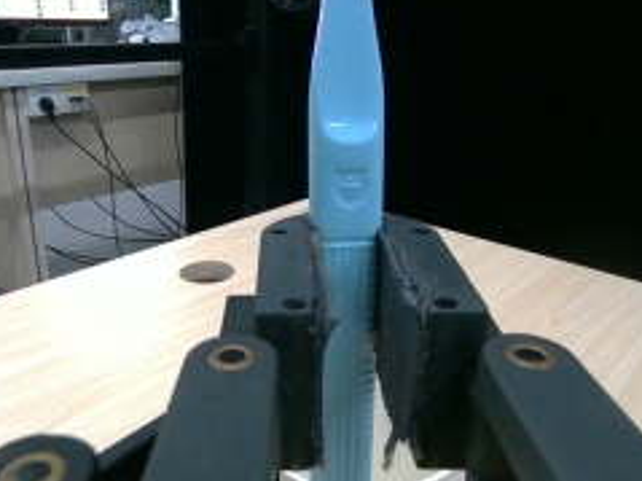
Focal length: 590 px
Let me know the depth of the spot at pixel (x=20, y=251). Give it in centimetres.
154.9 centimetres
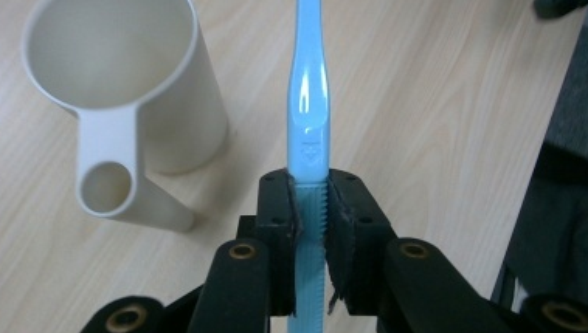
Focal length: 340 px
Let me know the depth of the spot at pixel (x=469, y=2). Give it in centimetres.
26.8 centimetres
